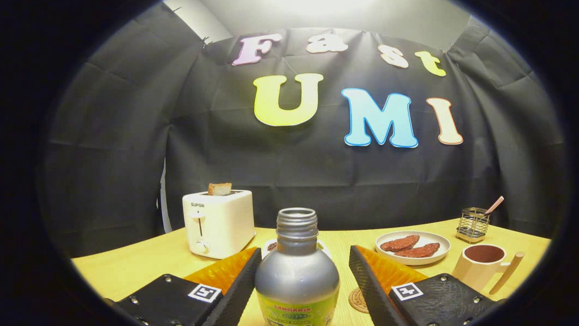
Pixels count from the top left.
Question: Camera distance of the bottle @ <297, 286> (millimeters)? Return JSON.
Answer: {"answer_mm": 85}

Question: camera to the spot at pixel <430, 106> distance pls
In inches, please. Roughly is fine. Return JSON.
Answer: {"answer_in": 25}

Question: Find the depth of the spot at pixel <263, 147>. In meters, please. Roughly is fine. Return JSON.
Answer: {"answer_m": 0.70}

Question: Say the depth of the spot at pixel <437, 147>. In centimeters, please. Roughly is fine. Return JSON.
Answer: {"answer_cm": 59}

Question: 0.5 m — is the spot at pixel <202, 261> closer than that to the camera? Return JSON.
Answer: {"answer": true}

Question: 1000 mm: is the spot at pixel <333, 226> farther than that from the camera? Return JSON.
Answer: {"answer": false}

